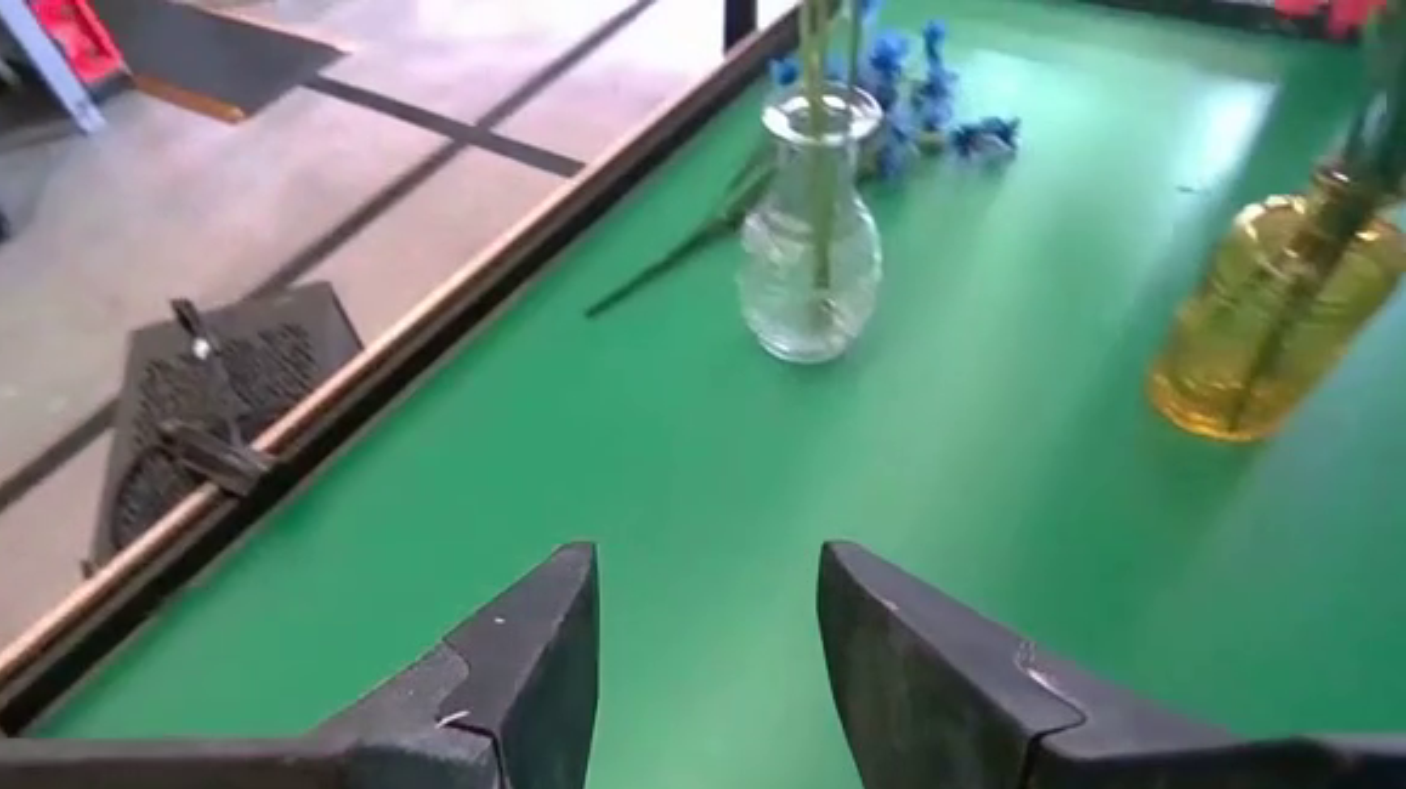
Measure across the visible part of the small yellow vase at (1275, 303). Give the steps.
Physical span ≈ 12.5 cm
Edge pixels: (1178, 425), (1366, 190)
Span in pixels = √((1366 − 1178)² + (425 − 190)²) = 301 px
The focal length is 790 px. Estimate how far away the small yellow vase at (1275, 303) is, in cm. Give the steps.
Depth = focal length × physical span ÷ span in pixels = 790 × 12.5 ÷ 301 = 32.8 cm
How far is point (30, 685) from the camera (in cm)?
33.9
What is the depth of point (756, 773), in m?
0.304
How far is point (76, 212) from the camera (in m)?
2.209
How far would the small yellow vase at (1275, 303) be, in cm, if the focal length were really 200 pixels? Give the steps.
Depth = focal length × physical span ÷ span in pixels = 200 × 12.5 ÷ 301 = 8.3 cm
